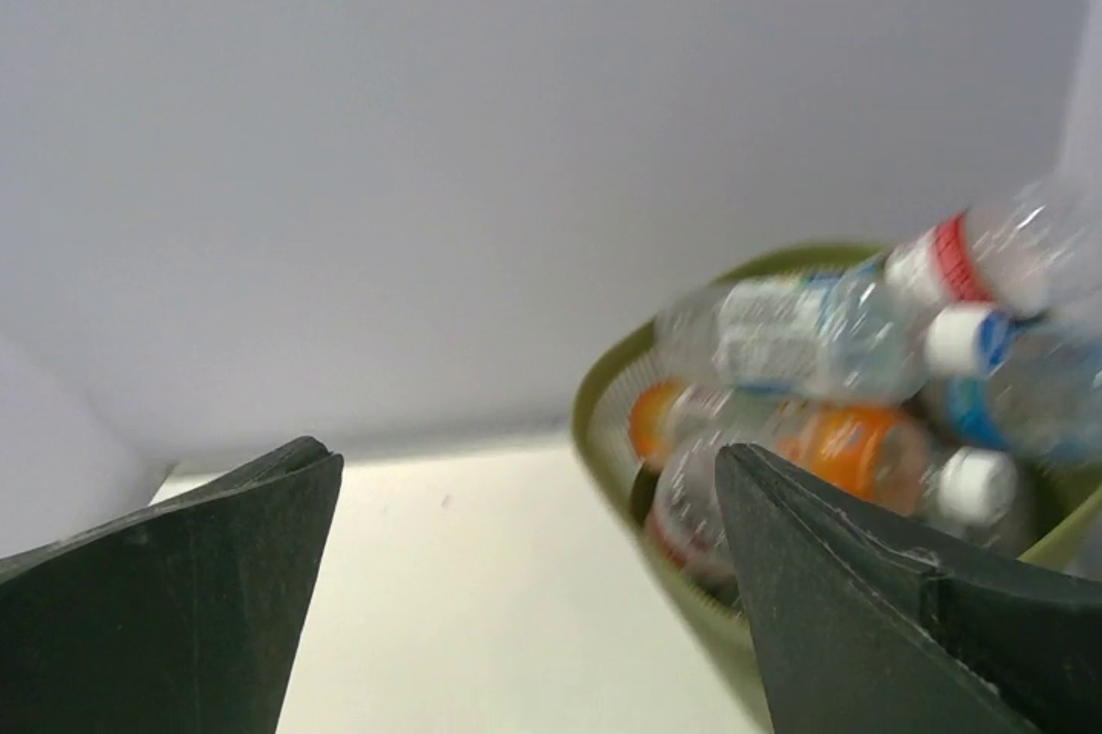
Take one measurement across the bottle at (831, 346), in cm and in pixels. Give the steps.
Real size ≈ 6.6 cm
Edges: (829, 400), (834, 277)
Size in pixels = √((834 - 829)² + (400 - 277)²) = 123 px
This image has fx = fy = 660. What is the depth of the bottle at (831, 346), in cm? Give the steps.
Distance from the camera = focal length × real size / size in pixels = 660 × 6.6 / 123 = 35.4 cm
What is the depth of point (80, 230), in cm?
72.4
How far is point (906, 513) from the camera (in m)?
0.321
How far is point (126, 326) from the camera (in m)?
0.821
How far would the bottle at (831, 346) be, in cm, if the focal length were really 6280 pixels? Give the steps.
Distance from the camera = focal length × real size / size in pixels = 6280 × 6.6 / 123 = 337.0 cm
